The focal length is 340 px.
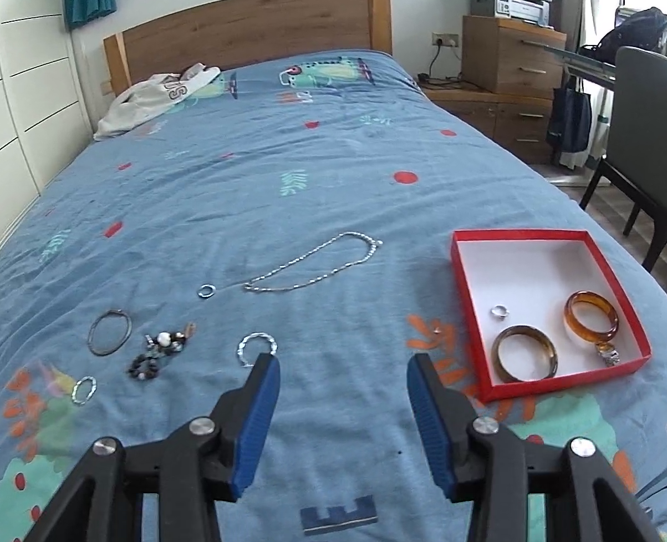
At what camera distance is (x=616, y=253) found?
39.7cm

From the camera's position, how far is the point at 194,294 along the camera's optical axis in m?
0.403

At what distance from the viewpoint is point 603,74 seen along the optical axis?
87.0 cm

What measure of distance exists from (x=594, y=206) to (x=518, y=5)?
1.160 meters

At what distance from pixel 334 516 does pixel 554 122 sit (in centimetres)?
186.2

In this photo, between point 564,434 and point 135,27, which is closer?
point 564,434

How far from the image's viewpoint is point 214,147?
78.9cm

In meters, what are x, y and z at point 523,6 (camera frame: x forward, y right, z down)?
(1.196, 1.006, -1.429)

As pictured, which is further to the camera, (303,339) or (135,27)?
(135,27)

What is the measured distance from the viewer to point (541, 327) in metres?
0.326

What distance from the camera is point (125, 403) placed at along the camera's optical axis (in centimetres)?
29.7

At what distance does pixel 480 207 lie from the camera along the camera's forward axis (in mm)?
495

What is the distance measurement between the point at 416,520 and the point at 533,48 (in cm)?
198.3

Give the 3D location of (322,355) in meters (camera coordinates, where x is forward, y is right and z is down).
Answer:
(0.327, -0.011, 0.083)

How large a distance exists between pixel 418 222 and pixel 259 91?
3.526ft

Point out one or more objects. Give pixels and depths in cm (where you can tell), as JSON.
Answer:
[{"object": "red box", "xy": [552, 282], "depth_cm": 36.5}, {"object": "silver chain necklace", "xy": [316, 265]}, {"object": "blue bedspread", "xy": [294, 160], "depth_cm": 68.2}, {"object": "small silver ring", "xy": [499, 311]}, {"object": "amber bangle", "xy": [591, 317]}, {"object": "dark brown bangle", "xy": [525, 352]}]

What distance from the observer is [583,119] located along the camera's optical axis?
127.9cm

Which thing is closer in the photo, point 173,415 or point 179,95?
point 173,415
